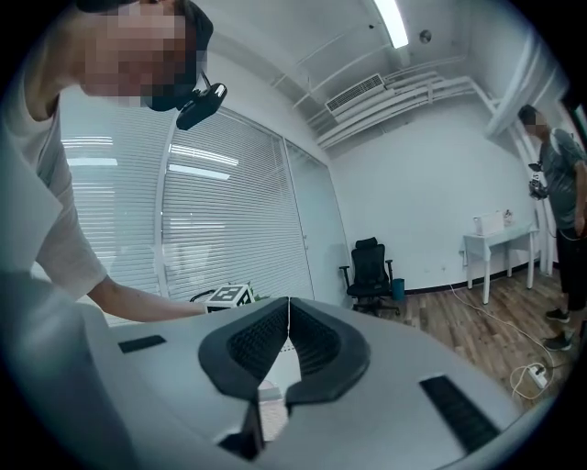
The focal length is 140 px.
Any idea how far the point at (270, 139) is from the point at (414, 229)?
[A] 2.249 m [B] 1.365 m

A

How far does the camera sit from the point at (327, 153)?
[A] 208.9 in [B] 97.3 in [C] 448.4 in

B

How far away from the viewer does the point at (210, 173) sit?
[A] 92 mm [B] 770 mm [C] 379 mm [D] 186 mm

B

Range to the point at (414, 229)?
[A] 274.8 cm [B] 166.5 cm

B

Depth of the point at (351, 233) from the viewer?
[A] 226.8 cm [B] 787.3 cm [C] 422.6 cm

A

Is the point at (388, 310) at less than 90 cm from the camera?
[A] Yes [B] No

B

